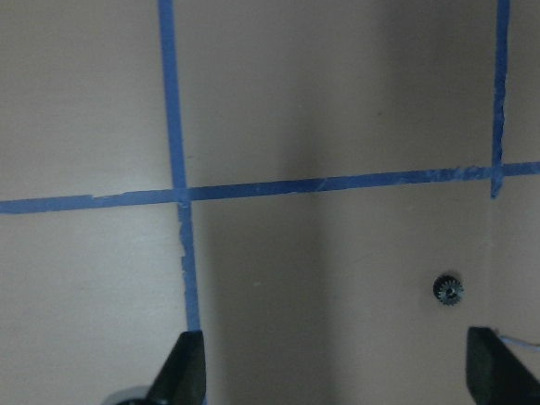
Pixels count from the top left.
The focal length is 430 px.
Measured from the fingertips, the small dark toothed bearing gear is 0.220 meters away.
